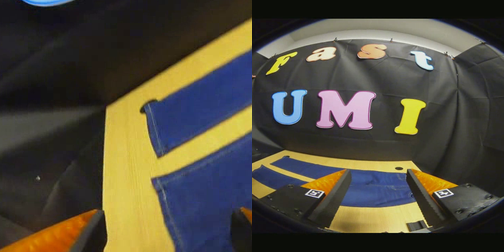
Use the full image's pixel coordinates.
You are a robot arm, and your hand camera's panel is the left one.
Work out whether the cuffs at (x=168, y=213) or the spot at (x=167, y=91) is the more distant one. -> spot at (x=167, y=91)
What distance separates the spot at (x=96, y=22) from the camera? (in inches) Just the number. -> 21.6
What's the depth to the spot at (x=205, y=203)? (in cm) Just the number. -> 33.8
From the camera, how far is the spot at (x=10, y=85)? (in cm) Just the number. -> 61.3
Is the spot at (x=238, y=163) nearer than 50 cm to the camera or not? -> Yes.
